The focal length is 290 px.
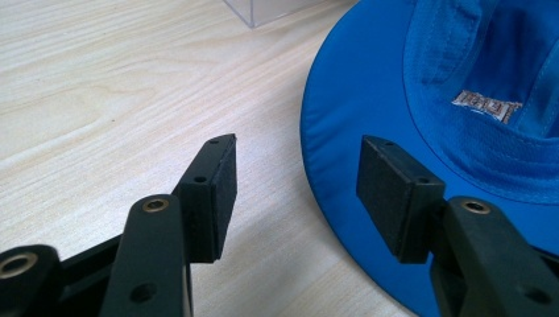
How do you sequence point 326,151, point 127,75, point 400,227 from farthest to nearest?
point 127,75 → point 326,151 → point 400,227

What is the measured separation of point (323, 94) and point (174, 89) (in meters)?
0.092

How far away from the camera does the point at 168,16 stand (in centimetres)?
19.1

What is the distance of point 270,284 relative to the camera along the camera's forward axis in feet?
0.371

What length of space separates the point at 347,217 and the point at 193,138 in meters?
0.084

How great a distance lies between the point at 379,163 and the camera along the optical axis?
8.4 cm

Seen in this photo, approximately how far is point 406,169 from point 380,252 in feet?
0.175

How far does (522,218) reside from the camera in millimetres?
116

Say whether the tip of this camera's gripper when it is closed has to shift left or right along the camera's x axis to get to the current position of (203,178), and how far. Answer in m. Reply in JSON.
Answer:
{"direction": "left", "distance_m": 0.025}

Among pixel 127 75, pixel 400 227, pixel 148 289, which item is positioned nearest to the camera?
pixel 148 289

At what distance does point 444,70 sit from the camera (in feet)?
0.500

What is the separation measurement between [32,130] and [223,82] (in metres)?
0.098

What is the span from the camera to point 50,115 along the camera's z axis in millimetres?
146

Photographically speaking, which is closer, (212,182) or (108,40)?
(212,182)

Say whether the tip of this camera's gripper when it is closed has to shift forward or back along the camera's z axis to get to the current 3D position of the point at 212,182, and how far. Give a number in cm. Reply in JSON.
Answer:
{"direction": "back", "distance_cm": 3.4}

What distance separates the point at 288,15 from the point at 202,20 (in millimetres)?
59

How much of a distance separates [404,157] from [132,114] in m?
0.134

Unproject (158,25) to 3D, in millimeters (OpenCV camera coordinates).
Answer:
(-79, -87, 186)

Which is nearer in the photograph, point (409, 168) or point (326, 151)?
point (409, 168)

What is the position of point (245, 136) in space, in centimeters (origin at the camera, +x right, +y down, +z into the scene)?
(-1.7, -1.1, 14.7)

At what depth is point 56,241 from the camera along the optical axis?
0.116m

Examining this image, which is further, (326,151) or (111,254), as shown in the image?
(326,151)

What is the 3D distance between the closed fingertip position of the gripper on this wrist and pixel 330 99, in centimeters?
2.4

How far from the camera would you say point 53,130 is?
142 millimetres

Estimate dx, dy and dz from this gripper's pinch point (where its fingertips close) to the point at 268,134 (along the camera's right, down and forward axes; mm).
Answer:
(-11, -8, 41)

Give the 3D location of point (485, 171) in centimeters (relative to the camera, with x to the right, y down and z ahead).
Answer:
(9.2, 0.5, 12.6)

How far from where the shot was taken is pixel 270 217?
12.7 cm
